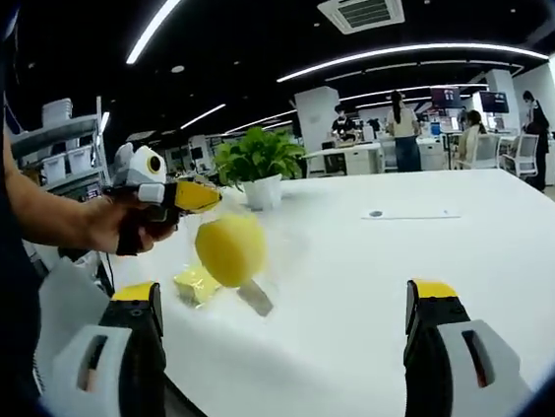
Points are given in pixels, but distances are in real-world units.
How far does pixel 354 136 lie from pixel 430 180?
3407 mm

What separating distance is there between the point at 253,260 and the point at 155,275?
0.431m

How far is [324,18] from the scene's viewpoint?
72.58 inches

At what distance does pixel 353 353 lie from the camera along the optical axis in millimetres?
191

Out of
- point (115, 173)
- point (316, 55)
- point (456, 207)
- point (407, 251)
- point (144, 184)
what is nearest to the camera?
point (144, 184)

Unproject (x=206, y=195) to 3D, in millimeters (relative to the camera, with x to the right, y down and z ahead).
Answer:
(-75, -13, 208)

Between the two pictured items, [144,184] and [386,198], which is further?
[386,198]

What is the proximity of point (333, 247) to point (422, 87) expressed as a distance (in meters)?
6.419

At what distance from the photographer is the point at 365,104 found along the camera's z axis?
5.275 meters

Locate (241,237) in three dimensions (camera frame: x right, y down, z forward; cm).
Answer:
(-3.2, 2.6, 18.2)

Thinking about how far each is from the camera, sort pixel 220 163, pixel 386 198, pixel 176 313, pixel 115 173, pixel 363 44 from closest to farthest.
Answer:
pixel 115 173
pixel 176 313
pixel 386 198
pixel 220 163
pixel 363 44

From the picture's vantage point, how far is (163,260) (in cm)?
54.1

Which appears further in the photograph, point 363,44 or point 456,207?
point 363,44

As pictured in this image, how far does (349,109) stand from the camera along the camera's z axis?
5.451m

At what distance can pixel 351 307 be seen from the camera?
26.8cm

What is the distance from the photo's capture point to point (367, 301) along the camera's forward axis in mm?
270

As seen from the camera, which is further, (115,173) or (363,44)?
(363,44)

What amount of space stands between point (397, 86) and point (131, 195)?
6573 mm

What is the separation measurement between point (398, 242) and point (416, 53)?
16.324 feet

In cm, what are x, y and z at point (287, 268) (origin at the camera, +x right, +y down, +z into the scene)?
(2.0, 12.3, 41.1)

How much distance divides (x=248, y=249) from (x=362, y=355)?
186mm

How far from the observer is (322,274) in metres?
0.366

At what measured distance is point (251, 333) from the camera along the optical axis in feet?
0.855
